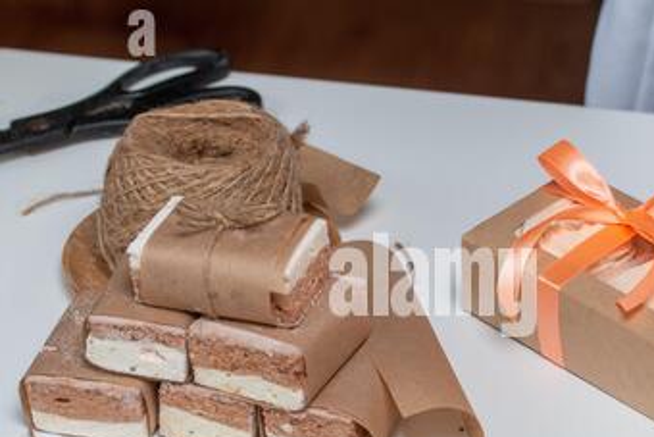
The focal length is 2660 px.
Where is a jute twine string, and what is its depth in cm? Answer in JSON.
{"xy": [195, 170], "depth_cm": 126.0}
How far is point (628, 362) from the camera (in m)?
1.230
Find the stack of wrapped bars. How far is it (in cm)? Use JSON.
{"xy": [214, 357], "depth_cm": 119.8}
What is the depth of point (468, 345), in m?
1.286
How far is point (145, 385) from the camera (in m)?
1.217
